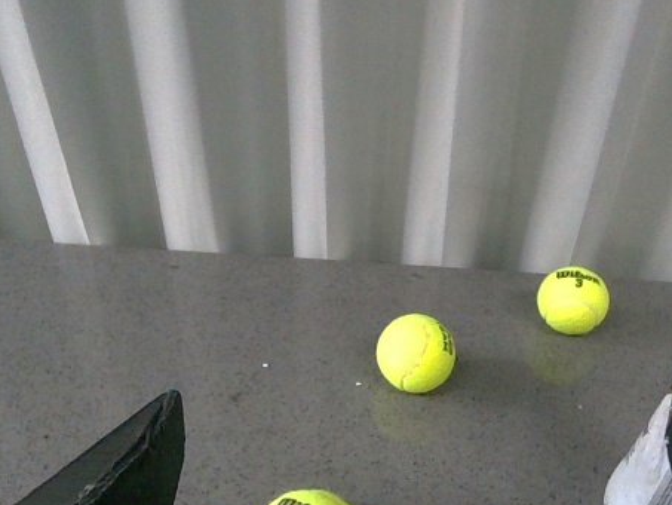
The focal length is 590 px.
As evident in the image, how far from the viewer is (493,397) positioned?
505 millimetres

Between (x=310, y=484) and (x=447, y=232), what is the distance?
366mm

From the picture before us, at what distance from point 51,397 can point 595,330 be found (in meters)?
0.52

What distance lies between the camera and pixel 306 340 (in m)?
0.57

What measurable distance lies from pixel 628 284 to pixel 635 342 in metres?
0.13

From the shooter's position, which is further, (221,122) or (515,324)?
(221,122)

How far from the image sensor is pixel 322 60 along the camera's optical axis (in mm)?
602

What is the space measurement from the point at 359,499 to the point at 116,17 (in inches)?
20.65

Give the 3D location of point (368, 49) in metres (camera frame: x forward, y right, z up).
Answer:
(0.616, 0.034, 0.206)

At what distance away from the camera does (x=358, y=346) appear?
0.57 m

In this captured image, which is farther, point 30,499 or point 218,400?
point 218,400

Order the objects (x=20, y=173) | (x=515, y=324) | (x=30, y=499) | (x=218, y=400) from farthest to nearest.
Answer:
(x=20, y=173) → (x=515, y=324) → (x=218, y=400) → (x=30, y=499)

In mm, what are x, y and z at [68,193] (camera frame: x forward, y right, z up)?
(704, -308, 67)

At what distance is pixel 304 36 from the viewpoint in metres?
0.60

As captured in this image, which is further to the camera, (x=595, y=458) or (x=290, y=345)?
(x=290, y=345)

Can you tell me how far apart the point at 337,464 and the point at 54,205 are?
492 millimetres

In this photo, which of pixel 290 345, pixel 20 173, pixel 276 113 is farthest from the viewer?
pixel 20 173

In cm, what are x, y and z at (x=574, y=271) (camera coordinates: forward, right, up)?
(58.1, 24.0, -1.9)

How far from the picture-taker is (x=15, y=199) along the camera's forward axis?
75.9cm

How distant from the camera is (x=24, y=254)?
71.5 centimetres

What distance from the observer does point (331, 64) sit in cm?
60.8

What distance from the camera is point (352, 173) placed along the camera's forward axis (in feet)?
2.22

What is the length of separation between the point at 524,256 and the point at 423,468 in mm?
357
